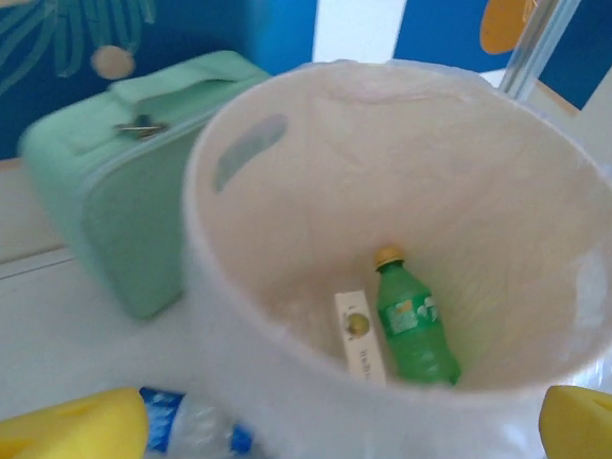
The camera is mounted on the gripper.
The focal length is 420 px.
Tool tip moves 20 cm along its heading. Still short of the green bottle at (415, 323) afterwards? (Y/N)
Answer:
Y
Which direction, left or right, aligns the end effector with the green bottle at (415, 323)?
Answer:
My answer: right.
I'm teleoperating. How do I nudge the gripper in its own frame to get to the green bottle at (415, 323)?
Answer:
Go 7.4 cm to the right, 16.6 cm down and 26.8 cm forward.
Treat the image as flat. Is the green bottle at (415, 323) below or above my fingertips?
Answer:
In the image, the green bottle at (415, 323) is above the fingertips.
